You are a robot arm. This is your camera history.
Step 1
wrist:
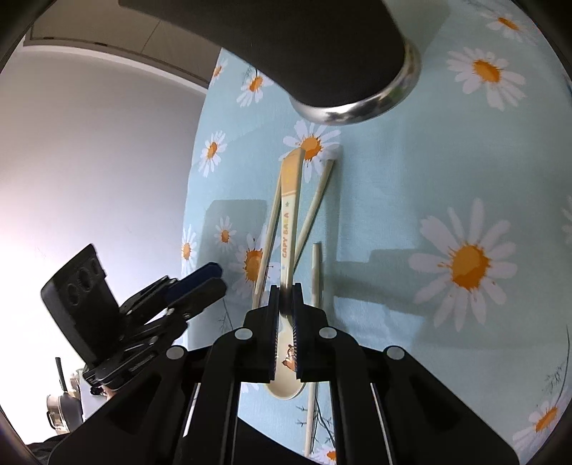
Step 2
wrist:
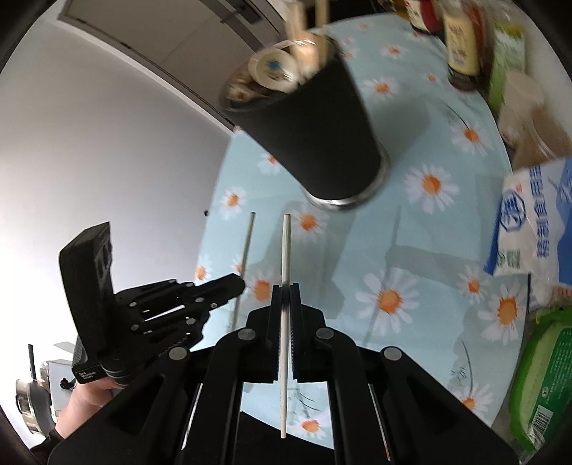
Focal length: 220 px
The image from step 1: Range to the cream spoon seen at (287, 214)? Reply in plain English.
The camera is 0.12 meters from the cream spoon seen at (287, 214).

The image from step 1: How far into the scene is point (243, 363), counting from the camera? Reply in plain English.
About 0.07 meters from the camera.

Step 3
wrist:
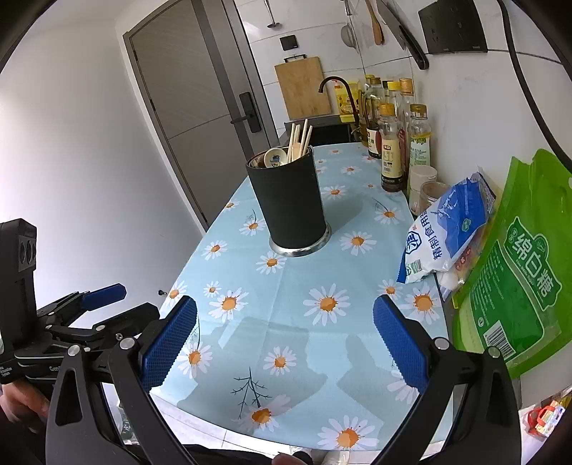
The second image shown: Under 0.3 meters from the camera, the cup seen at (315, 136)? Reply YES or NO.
YES.

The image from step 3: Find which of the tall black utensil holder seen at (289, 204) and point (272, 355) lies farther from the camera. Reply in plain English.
My answer is the tall black utensil holder seen at (289, 204).

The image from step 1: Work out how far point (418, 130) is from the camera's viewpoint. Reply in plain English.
About 0.10 meters from the camera.

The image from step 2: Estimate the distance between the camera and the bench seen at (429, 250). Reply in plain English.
Looks like 0.18 meters.

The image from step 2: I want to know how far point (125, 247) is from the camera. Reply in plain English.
1.06 meters from the camera.

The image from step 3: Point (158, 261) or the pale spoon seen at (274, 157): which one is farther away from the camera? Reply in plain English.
Point (158, 261) is further.

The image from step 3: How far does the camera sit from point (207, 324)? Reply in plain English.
Roughly 0.31 meters.

